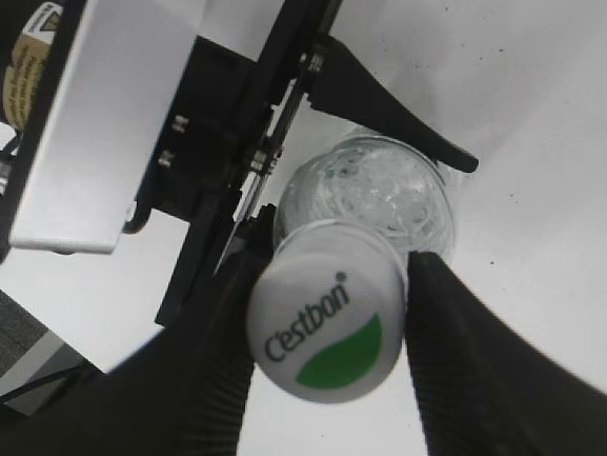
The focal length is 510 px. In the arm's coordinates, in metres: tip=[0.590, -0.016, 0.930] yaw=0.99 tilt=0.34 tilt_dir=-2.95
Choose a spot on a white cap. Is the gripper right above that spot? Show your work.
White cap: at (328, 303)
Spot straight below the gripper: (334, 292)
Offset right in the picture ≈ 0.006 m
Offset up in the picture ≈ 0.011 m (measured parallel to the ground, though from here the point appears below the landing spot)
Picture right, in the arm's axes = (cos(yaw), sin(yaw)) = (cos(0.99), sin(0.99)) = (0.549, 0.836)
Picture up, in the arm's axes = (-sin(yaw), cos(yaw)) = (-0.836, 0.549)
Move = offset right × picture right + offset up × picture up = 0.006 × (0.549, 0.836) + 0.011 × (-0.836, 0.549) = (-0.006, 0.011) m
New position = tip + move = (0.590, -0.016) + (-0.006, 0.011) = (0.584, -0.005) m
Length of the move = √((-0.006)² + 0.011²) = 0.013 m
Lined up (within 0.02 m)? 0.013 < 0.02, so yes
